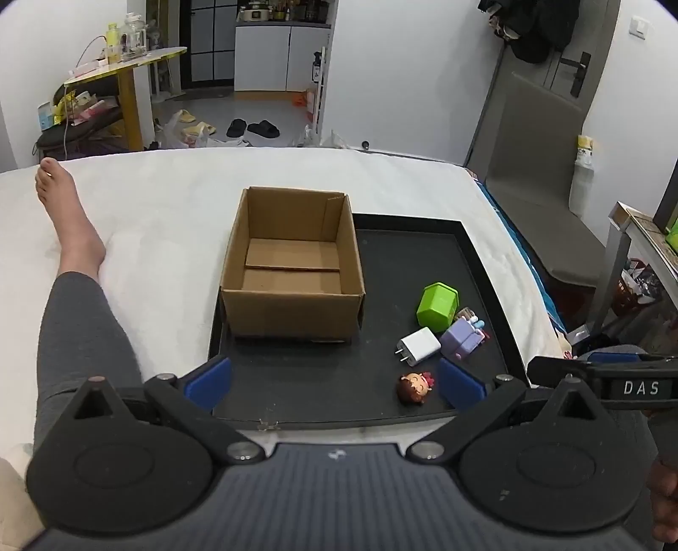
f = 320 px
> How far is point (379, 299) from me, looking through this camera?
45.3 centimetres.
> distance camera point (379, 82)
139.3 centimetres.
> does point (259, 238) sit closer to the lens than point (533, 253) does
(yes/no)
Yes.
> Is it more than 60 centimetres from the camera to point (415, 86)? (yes/no)
Yes.
> Verify: point (309, 140) has smaller depth from the camera than point (553, 102). (yes/no)
No.
> How far from point (309, 140) is point (259, 238)?
125.1 centimetres.
